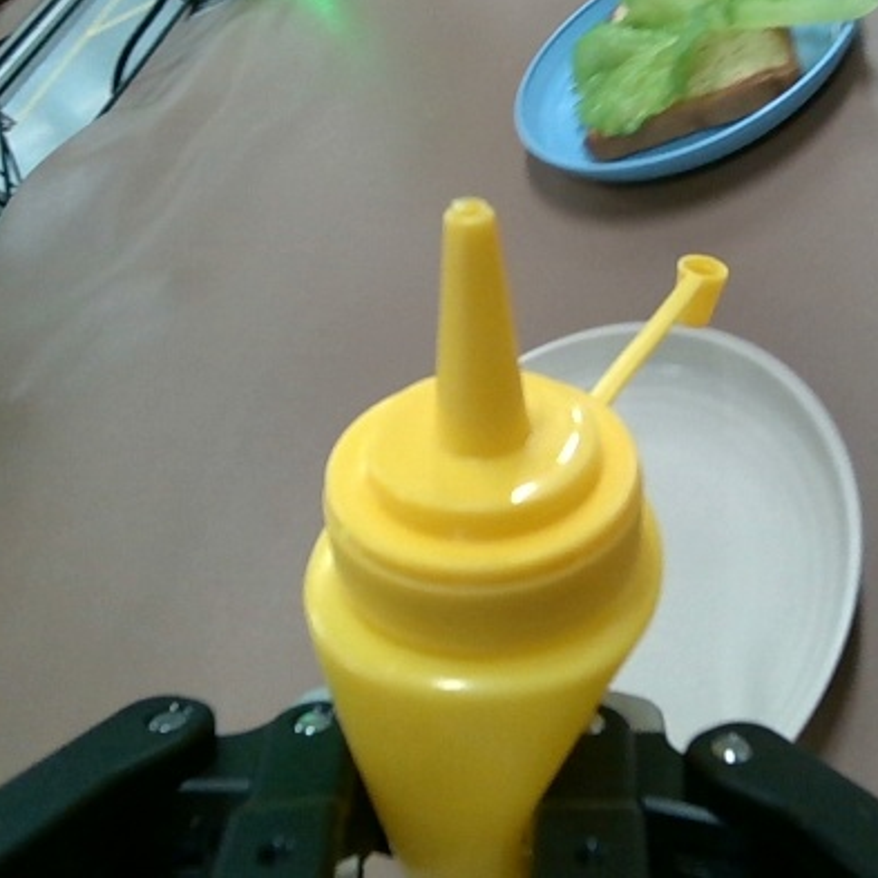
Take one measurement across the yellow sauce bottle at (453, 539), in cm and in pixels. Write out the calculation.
True size ≈ 4.0 cm
Endpoints: (326, 514), (660, 582)
Apparent size = √((660 − 326)² + (582 − 514)²) = 341 px
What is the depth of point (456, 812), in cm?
9.9
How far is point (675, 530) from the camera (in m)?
0.311
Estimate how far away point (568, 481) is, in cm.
9.5
